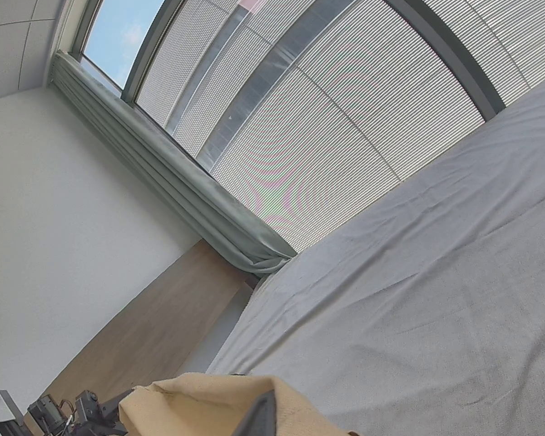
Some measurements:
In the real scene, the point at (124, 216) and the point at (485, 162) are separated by 171 centimeters, point to point.
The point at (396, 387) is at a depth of 26 centimeters.
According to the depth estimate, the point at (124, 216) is 132 centimeters from the camera.
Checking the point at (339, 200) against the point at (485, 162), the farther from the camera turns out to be the point at (339, 200).
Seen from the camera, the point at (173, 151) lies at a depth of 139 centimeters.
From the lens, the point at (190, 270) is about 130 centimeters away.
